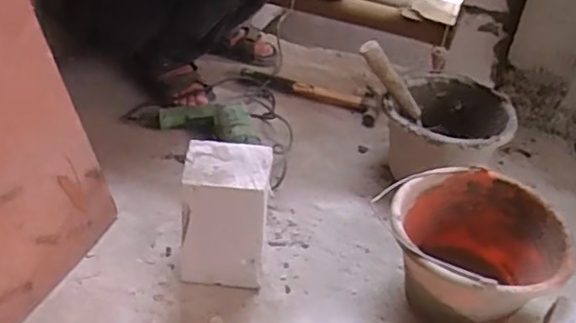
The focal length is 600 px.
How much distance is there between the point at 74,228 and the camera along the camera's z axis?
900mm

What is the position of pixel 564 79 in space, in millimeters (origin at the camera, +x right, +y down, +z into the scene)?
(573, -169, 1252)

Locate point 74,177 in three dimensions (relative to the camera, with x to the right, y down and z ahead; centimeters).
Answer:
(-31.7, 2.3, 89.4)

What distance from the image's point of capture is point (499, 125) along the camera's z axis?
1.125 meters

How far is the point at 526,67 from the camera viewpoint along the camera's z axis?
127.1 cm

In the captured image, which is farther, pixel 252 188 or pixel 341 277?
pixel 341 277

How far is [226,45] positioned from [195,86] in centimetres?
20.9

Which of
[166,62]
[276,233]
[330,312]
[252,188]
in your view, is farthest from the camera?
[166,62]

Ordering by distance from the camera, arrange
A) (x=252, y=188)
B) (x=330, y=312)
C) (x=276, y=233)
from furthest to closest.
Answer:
(x=276, y=233), (x=330, y=312), (x=252, y=188)

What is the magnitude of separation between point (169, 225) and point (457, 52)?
73.6 cm

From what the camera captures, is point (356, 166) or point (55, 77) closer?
point (55, 77)

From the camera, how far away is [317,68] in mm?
1485

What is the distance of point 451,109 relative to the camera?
1180 mm

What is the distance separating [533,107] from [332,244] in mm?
608

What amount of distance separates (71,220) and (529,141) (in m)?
0.935

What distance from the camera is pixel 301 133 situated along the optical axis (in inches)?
48.84

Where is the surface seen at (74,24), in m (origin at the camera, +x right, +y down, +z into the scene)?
(-0.456, -0.294, 1.292)

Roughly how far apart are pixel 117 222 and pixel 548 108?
0.918 metres

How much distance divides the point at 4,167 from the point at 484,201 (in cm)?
69.6

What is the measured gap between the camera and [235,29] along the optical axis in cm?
144.6

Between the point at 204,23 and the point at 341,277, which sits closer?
the point at 341,277

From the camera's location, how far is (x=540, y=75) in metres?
1.270

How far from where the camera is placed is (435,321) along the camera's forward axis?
0.888 m
